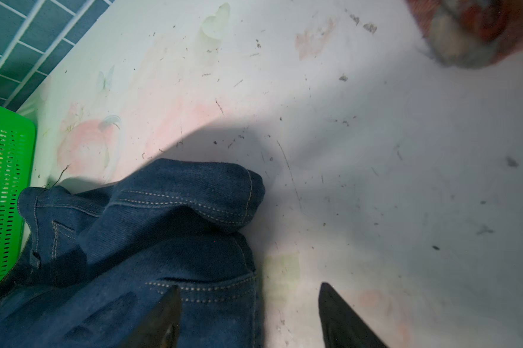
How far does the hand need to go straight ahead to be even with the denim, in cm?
5.1 cm
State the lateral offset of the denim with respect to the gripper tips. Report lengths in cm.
left 7.4 cm
